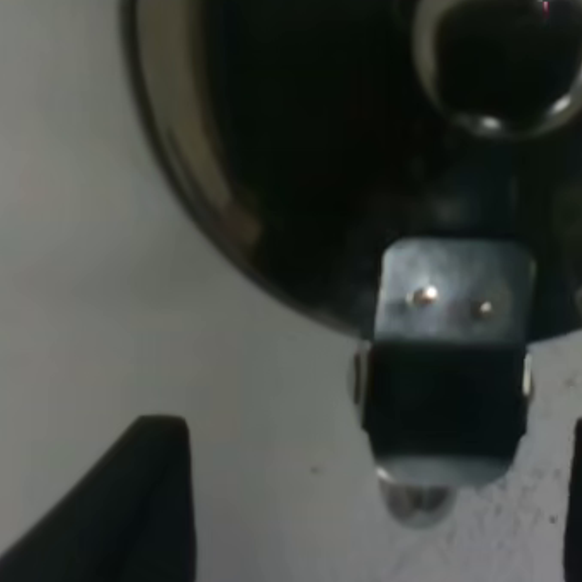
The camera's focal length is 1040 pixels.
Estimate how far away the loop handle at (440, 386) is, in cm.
11.7
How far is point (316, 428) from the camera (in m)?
0.221
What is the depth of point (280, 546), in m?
0.225
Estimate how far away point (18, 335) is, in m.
0.215
